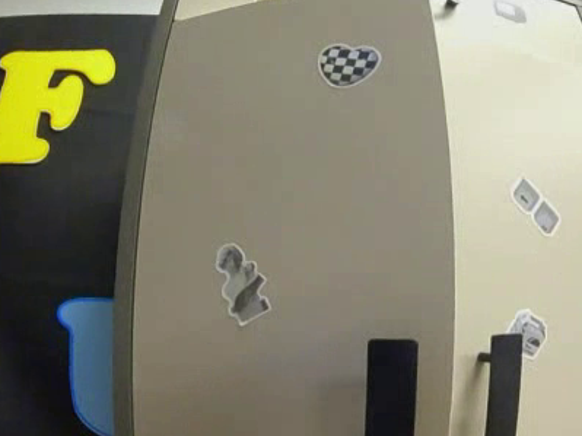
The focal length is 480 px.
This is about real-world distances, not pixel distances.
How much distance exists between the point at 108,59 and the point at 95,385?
794 millimetres

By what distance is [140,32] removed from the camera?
3.288 feet

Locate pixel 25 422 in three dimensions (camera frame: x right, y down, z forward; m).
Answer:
(-0.517, 0.427, 0.711)

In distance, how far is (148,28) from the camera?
1011mm

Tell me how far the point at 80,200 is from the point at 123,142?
6.43 inches

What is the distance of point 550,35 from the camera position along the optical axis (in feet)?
1.654

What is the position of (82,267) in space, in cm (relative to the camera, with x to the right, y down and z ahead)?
(-40.1, 10.0, 82.9)

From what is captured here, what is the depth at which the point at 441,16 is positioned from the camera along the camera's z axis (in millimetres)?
496

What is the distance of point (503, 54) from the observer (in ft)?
1.588

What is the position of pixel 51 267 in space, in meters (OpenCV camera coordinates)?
(-0.461, 0.098, 0.811)

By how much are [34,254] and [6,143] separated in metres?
0.279

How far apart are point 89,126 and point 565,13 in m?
0.896

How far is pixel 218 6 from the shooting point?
19.02 inches

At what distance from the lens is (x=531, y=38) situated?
0.499 meters

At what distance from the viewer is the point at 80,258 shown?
832 mm

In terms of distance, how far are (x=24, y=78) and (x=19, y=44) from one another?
12.2cm

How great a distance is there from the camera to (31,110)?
87.5cm

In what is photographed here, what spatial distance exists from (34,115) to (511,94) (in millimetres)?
893
